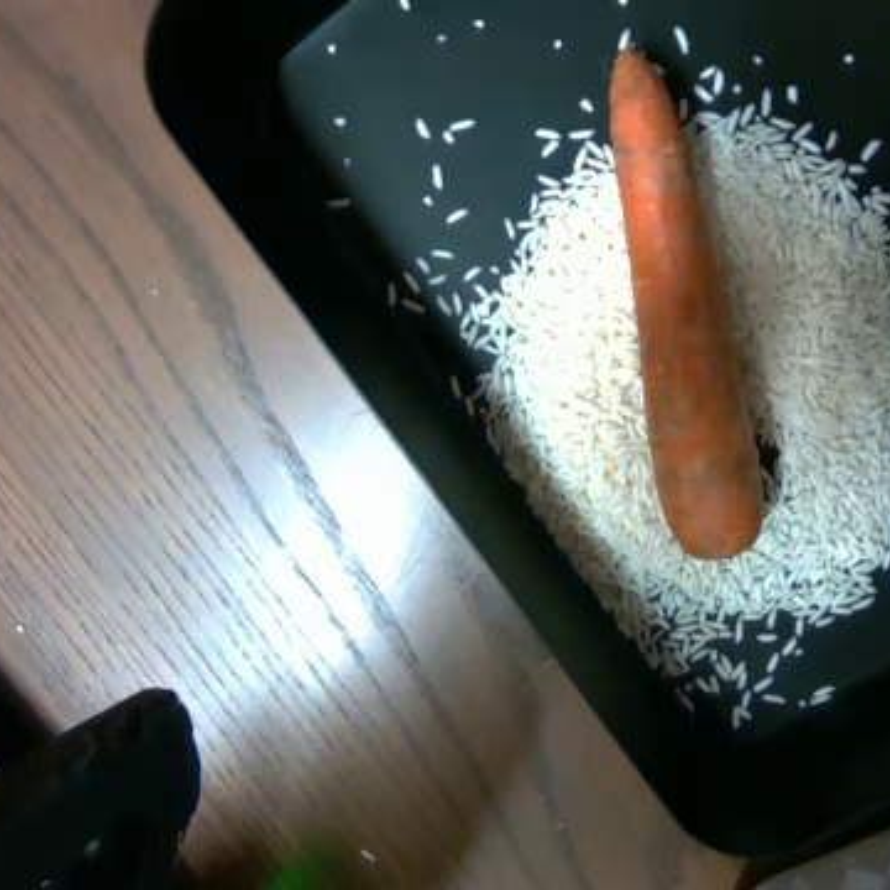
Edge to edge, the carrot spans two centimetres.
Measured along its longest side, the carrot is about thirteen centimetres.
